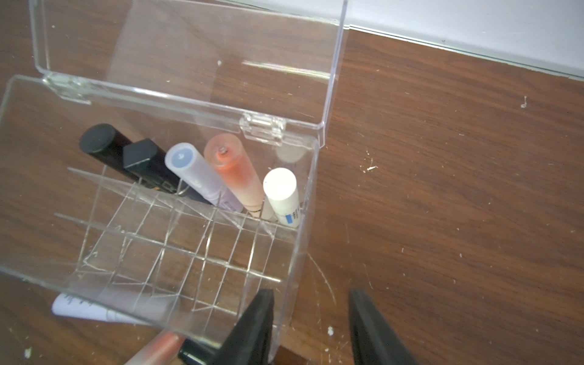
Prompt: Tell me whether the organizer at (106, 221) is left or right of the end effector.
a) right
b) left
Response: b) left

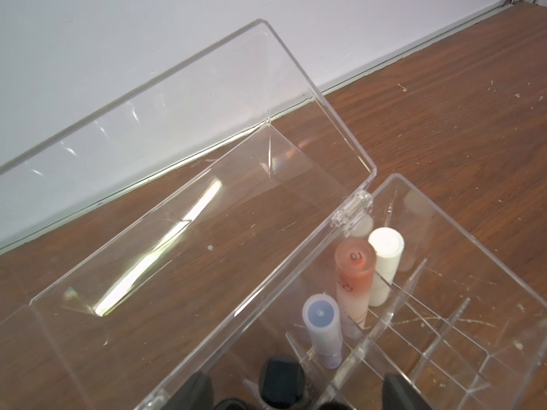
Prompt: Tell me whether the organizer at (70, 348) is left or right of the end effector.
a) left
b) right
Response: a) left

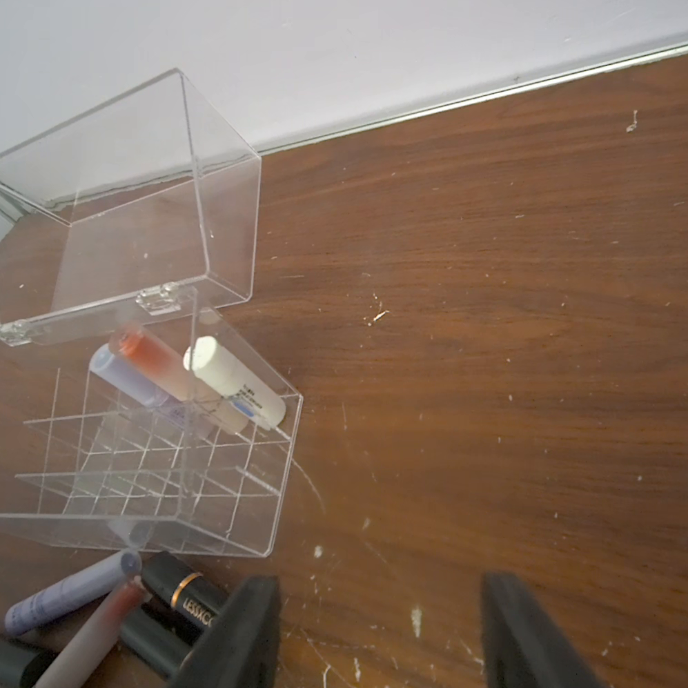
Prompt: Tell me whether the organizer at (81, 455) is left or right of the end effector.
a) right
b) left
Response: b) left

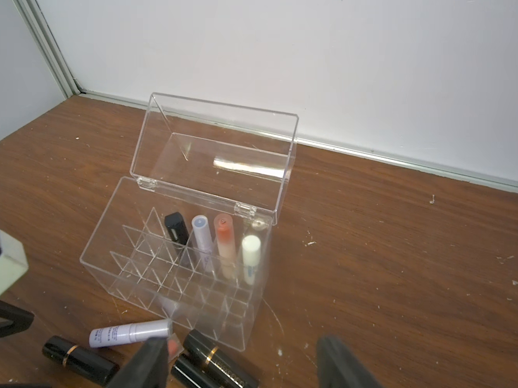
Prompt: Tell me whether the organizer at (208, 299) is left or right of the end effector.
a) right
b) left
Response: b) left

